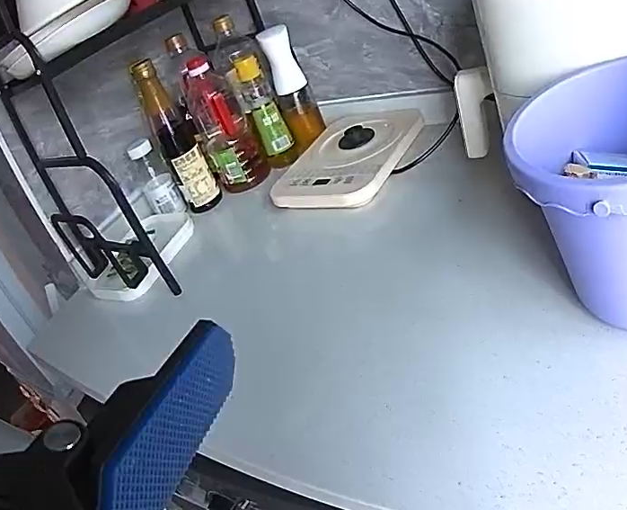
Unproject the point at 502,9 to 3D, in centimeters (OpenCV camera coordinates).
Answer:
(16.3, -21.7, 43.3)

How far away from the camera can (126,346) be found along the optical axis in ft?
2.171

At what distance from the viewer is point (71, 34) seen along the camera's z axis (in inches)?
22.78

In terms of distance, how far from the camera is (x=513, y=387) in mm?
403

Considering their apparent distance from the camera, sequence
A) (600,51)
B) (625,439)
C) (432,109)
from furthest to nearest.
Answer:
(432,109) > (600,51) > (625,439)

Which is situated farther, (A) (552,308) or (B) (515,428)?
(A) (552,308)

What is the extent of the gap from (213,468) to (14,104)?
0.552 meters

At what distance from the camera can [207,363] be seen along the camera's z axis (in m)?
0.106

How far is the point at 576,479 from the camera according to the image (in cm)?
31.9

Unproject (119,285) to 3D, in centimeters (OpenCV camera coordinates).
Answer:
(-27.6, 5.0, 74.7)

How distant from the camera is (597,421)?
34.4 centimetres

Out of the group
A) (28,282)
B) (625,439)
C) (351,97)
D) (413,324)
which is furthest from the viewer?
(28,282)

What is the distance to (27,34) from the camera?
0.556m

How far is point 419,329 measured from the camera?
0.496m

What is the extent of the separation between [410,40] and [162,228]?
0.474 metres

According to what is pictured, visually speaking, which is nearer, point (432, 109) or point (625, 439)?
point (625, 439)

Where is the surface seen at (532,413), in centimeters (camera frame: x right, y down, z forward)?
(15.5, 12.3, 37.8)

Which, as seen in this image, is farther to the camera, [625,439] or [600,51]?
[600,51]

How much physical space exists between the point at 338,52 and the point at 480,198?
1.225ft

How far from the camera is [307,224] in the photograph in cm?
71.8

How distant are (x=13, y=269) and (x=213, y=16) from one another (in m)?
0.695

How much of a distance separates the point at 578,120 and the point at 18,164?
0.732 meters

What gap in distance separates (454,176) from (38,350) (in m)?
0.644
